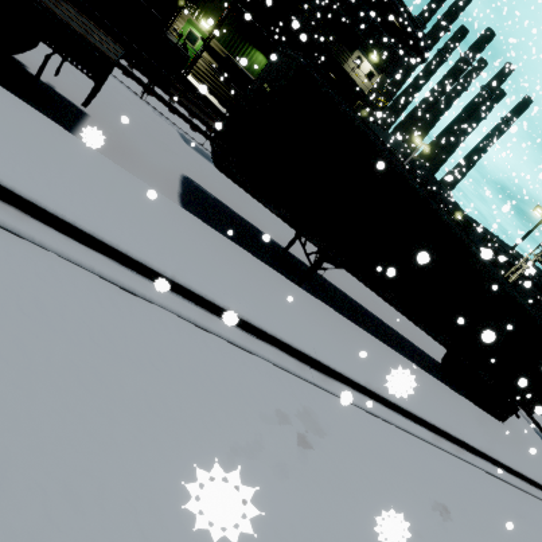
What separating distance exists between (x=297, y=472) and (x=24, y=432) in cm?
286

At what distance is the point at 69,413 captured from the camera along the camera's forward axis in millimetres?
3619

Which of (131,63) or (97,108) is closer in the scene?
(97,108)

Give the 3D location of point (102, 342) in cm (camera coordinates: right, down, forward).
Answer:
(-166, 77, 460)

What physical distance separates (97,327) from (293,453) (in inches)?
104

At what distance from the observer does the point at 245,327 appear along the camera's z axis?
6.67 m

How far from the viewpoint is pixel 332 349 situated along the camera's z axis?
8147mm

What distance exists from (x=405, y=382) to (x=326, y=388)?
506 centimetres

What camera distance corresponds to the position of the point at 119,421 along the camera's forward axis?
387 cm

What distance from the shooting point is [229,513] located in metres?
0.93

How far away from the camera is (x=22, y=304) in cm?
434

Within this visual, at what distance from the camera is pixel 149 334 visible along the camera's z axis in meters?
5.21

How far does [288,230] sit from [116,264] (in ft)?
35.2

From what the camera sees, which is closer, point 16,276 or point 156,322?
point 16,276

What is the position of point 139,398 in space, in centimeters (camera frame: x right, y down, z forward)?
(-124, 126, 424)

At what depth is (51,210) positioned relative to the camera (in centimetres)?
548

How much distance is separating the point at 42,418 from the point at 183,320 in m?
2.60

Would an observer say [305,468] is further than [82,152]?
No

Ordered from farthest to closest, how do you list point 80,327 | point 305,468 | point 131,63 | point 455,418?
1. point 131,63
2. point 455,418
3. point 305,468
4. point 80,327

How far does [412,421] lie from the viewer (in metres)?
8.52

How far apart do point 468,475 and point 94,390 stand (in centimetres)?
816

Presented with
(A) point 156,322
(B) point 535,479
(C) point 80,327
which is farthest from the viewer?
(B) point 535,479

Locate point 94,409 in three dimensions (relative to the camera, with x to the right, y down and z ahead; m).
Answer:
(-1.48, 1.22, 3.82)
